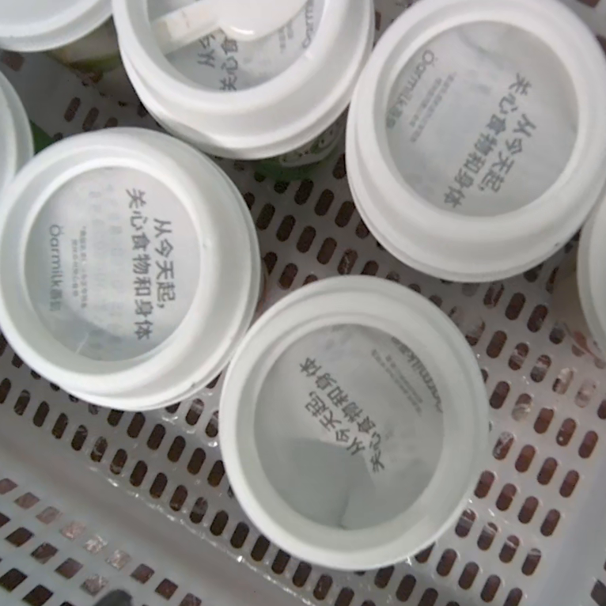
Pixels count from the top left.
Operator: the white lid at (353, 410), width
(in cm)
Robot: 6.7 cm
Operator: How far is the white lid at (353, 410) from where the picture was taken? (in cm)
Robot: 14.2 cm
